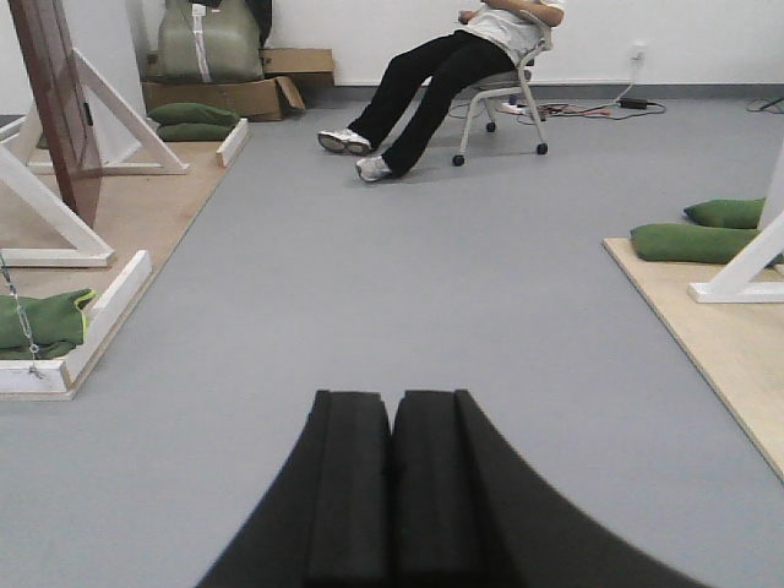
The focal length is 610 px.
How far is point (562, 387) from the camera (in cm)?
152.0
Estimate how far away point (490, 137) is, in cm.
348.6
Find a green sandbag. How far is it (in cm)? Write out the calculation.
Location: (44, 321)
Edges: (49, 297), (49, 358)
Apparent size = 358 - 297 = 61 px
Actual size ≈ 15.6 cm
Distance = focal length · actual size / apparent size = 610 · 15.6 / 61 = 156.0 cm
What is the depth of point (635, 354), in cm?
164.4
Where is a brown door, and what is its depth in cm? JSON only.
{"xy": [54, 105], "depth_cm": 198.9}
